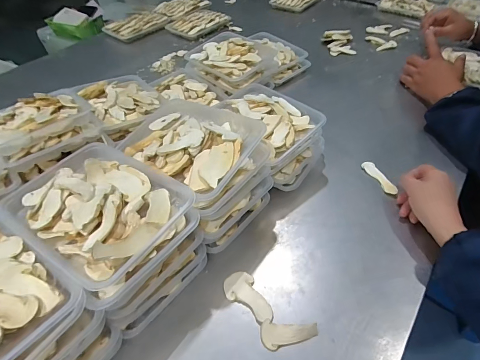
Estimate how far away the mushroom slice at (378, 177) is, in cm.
52.7
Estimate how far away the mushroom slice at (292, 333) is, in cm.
35.8
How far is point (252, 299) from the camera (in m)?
0.389
